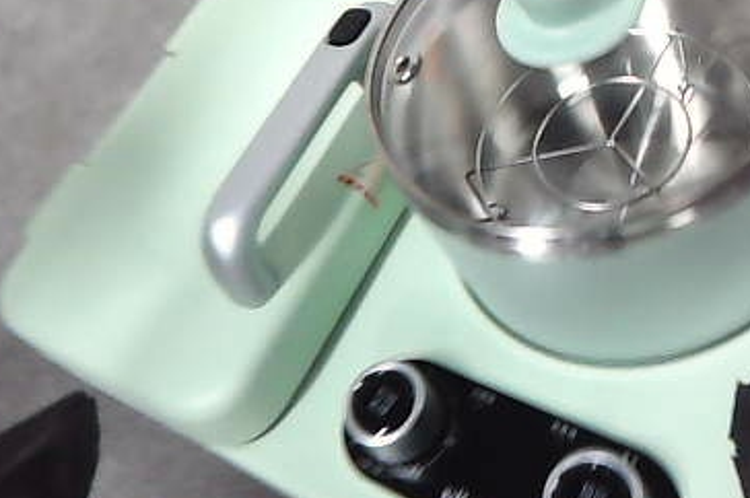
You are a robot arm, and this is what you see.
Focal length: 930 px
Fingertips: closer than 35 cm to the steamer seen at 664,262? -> Yes
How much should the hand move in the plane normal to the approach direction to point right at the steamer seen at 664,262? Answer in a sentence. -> Move the gripper 7.5 cm to the right and 4.8 cm down.
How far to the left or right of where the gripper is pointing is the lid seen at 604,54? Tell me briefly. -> Around 6.2 cm to the right.
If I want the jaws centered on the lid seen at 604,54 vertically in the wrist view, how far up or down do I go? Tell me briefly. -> Should be 0.5 cm up.
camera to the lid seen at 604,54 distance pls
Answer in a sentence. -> It's roughly 30.5 cm from the lens.
